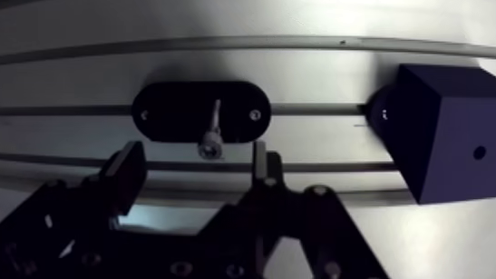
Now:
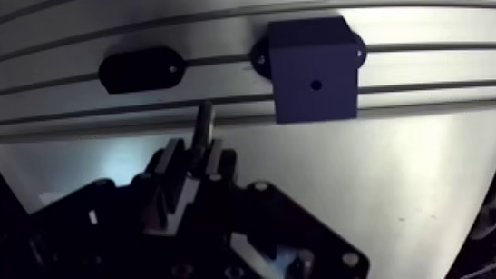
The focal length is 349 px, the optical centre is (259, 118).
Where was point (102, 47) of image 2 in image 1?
[144, 69]
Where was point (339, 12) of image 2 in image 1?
[477, 62]
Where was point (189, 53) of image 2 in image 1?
[281, 94]
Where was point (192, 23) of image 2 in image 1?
[291, 50]
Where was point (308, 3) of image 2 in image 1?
[446, 45]
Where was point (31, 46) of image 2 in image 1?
[32, 52]
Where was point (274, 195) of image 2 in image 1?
on the gripper
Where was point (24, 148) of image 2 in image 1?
[1, 195]
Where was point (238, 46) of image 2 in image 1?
[354, 93]
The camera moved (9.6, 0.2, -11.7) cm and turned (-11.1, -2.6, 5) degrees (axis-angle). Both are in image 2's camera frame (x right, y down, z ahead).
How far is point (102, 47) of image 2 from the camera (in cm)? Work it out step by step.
In image 1: (144, 69)
Lens distortion: too large to triangulate
Depth ≈ 35.8 cm
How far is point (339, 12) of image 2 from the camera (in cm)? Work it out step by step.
In image 1: (477, 62)
Lens distortion: too large to triangulate
Depth ≈ 32.6 cm
